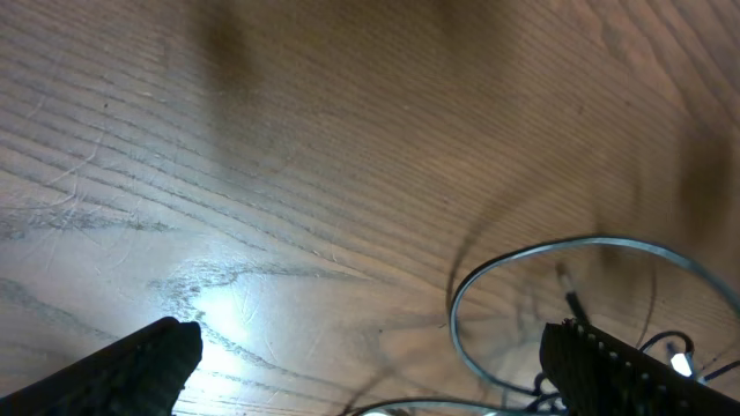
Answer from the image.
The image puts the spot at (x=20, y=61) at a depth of fourteen centimetres.
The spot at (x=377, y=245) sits twenty-two centimetres from the camera.
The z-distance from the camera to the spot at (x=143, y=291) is nineteen centimetres.
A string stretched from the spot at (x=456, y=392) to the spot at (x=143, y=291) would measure twenty-two centimetres.
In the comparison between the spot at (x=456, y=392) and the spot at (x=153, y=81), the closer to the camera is the spot at (x=153, y=81).
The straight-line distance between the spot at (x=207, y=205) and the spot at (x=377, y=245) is nine centimetres.
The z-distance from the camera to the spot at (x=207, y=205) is eighteen centimetres.
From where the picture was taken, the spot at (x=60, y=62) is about fifteen centimetres away.
